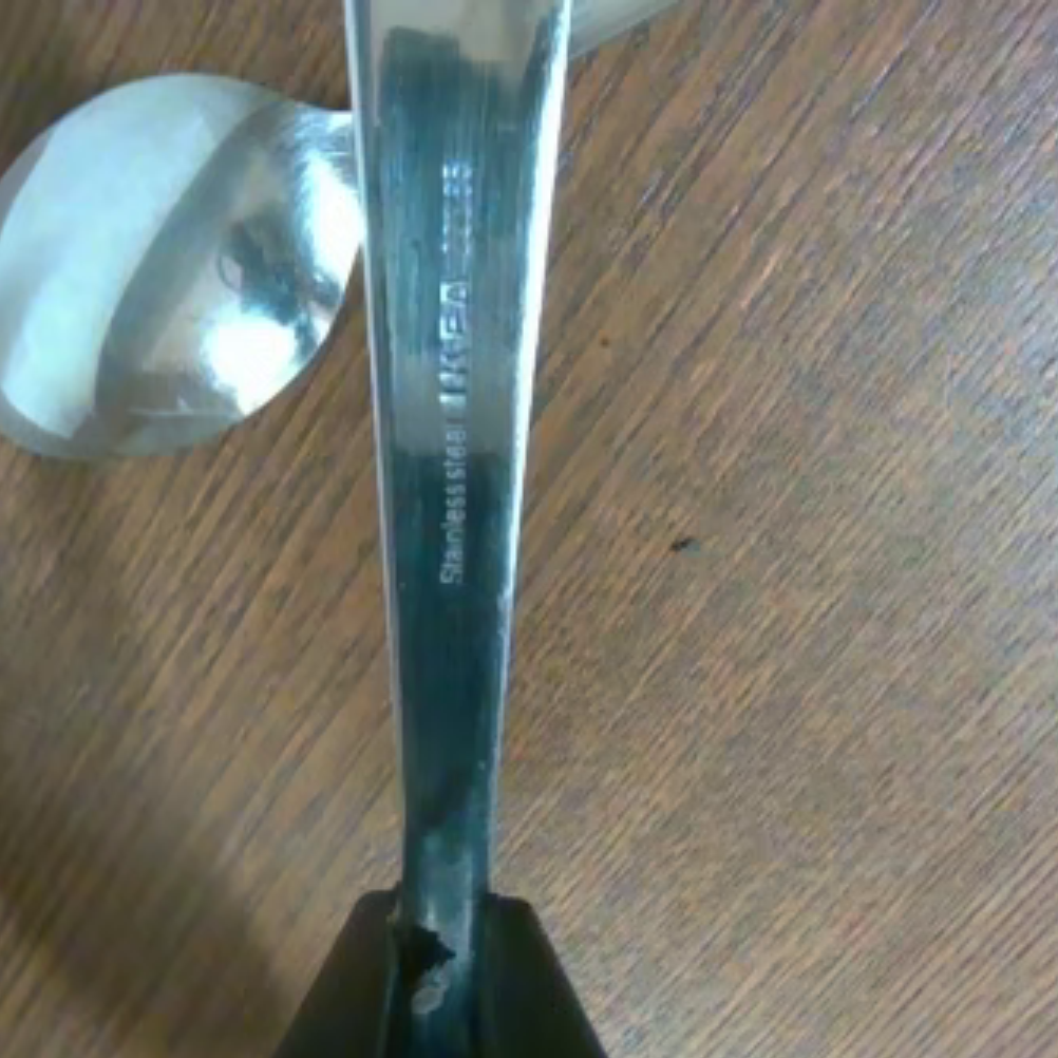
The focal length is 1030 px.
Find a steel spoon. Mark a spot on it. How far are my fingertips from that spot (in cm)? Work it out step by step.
Where the fingertips would meet: pixel (435, 943), depth ≈ 9.5 cm
Steel spoon: pixel (163, 248), depth ≈ 13.2 cm
Ahead = object depth − fingertip depth = 13.2 − 9.5 = 3.7 cm
Right of the fingertips ≈ -3.5 cm
Down from the fingertips ≈ -7.6 cm
Total distance = √(ahead² + right² + down²) = √(3.7² + (-3.5)² + (-7.6)²) = 9.1 cm
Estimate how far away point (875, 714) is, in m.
0.146
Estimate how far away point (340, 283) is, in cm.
13.4
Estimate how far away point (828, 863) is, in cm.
15.4
